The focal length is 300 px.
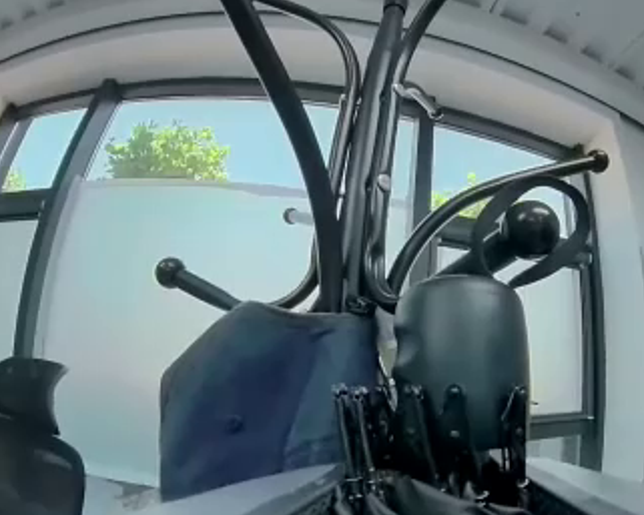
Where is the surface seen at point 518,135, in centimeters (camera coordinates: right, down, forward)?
(95.6, -68.9, 133.0)

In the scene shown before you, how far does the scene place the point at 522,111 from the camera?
1.227 m

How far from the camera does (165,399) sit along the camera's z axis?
142 mm

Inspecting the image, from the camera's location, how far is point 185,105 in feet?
5.006

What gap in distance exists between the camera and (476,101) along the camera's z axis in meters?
1.280

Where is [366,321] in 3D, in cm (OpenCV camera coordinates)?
(2.3, 3.5, 16.5)

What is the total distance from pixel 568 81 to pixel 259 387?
1.749m

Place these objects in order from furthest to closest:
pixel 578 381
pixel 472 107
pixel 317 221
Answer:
pixel 472 107
pixel 578 381
pixel 317 221

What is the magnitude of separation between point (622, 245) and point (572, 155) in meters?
0.656

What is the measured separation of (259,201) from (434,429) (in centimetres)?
129.8

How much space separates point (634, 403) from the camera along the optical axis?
0.660 m

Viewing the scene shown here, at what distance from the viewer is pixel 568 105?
1.084 m

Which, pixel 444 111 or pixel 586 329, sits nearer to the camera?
pixel 586 329

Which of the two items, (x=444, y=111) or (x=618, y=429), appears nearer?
(x=618, y=429)

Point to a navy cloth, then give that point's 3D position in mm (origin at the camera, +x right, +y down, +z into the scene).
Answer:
(257,397), at (-34, 65, 140)

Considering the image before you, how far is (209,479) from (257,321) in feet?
0.259

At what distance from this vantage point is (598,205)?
109.0cm

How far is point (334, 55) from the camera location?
1271 mm
